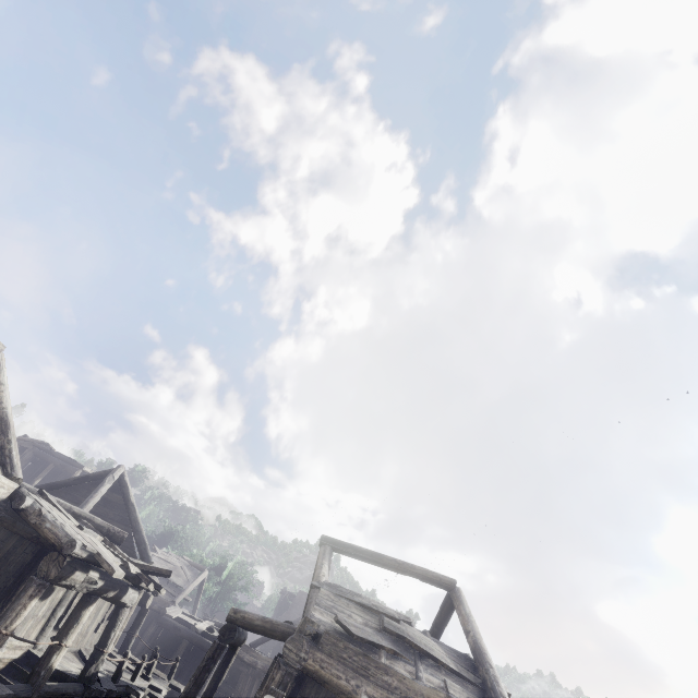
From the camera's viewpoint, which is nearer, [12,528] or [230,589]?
[12,528]

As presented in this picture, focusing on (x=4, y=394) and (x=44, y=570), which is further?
(x=4, y=394)

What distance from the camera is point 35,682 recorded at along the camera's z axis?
812 centimetres

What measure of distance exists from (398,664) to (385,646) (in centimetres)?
42

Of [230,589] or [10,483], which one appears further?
[230,589]

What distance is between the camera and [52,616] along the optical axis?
427 inches

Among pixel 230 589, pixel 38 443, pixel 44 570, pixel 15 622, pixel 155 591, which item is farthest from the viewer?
pixel 230 589

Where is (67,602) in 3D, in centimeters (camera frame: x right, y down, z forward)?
(-908, 816, 1123)

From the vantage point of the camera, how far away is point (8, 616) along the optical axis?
714 centimetres

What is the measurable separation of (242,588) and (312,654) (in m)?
38.9

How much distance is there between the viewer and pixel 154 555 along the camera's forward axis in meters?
28.9

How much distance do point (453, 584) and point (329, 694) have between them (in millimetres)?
6662

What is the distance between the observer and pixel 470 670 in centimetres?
883

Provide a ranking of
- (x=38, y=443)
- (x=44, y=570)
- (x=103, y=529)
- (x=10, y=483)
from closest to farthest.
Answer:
(x=44, y=570)
(x=10, y=483)
(x=103, y=529)
(x=38, y=443)

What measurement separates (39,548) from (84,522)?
3.75ft

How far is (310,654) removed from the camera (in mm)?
7496

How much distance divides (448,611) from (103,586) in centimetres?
1097

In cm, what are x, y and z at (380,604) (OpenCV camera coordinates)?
(88, 726, 991)

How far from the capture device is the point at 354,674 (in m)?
7.41

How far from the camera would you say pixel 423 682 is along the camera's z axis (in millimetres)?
7582

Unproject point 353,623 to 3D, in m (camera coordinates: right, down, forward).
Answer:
(0.12, 6.61, 8.41)

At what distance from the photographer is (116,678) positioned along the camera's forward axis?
11211 millimetres

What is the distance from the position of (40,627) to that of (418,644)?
11.3 m
